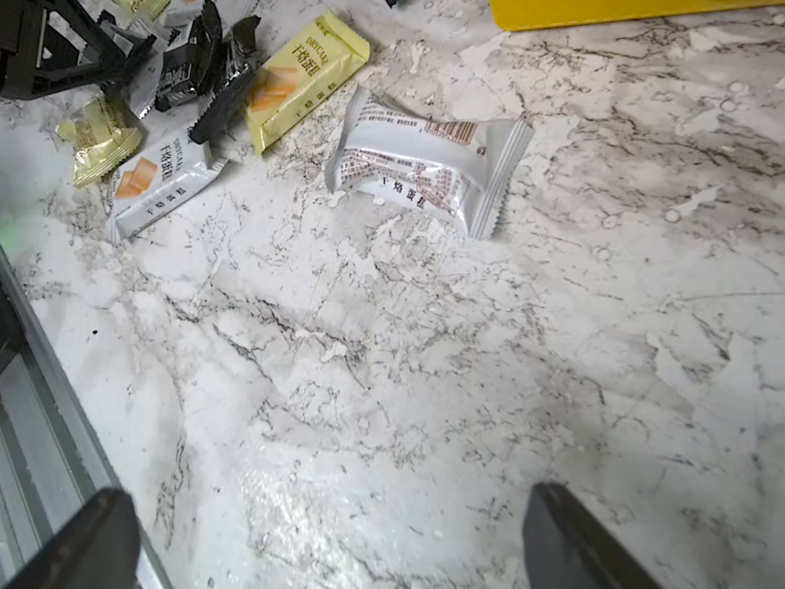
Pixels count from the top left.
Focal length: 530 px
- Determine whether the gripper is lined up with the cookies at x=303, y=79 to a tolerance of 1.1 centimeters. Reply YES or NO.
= NO
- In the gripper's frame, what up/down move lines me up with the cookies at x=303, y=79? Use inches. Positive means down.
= -0.9
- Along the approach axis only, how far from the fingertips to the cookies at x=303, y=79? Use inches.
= 9.5
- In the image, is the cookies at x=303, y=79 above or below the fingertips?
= above
